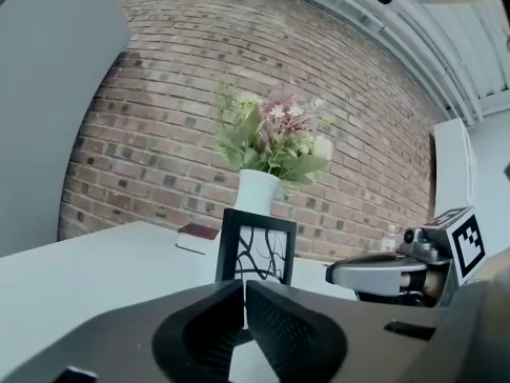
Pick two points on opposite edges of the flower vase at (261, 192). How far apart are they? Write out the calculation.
True size: about 5.0 cm
Edge pixels: (239, 188), (276, 196)
Size in pixels = sqrt((276 - 239)^2 + (196 - 188)^2) = 38 px
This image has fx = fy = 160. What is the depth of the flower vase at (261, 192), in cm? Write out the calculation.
Distance from the camera = focal length * true size / size in pixels = 160 * 5.0 / 38 = 21.1 cm
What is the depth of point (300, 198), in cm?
62.8
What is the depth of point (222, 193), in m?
0.574
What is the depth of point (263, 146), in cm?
19.3
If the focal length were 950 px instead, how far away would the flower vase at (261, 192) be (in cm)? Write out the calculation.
Distance from the camera = focal length * true size / size in pixels = 950 * 5.0 / 38 = 125.0 cm
